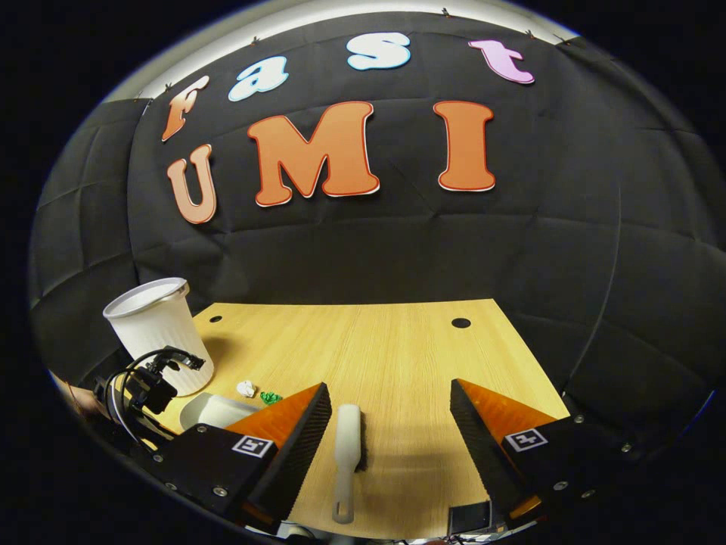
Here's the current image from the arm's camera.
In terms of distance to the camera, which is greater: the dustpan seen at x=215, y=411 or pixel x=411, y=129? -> Pixel x=411, y=129
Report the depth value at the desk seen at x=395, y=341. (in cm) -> Around 50.6 cm
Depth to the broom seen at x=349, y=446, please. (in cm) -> Around 22.4 cm
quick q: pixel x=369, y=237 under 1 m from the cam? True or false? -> True
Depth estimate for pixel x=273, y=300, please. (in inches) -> Around 28.3 in
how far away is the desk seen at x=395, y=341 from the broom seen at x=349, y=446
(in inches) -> Around 12.0 in
